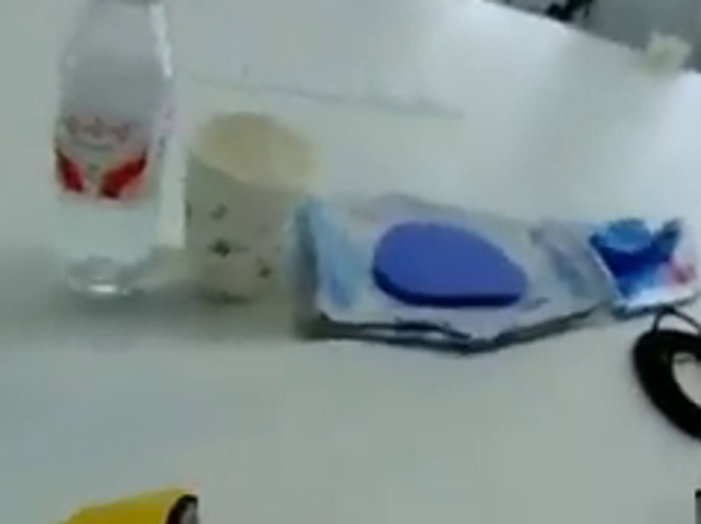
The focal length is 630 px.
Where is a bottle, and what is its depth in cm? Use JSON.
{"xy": [113, 75], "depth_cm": 22.8}
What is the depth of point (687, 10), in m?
1.627
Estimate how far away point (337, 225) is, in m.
0.394
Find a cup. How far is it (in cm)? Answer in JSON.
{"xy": [251, 163], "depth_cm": 30.6}
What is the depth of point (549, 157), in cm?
65.5
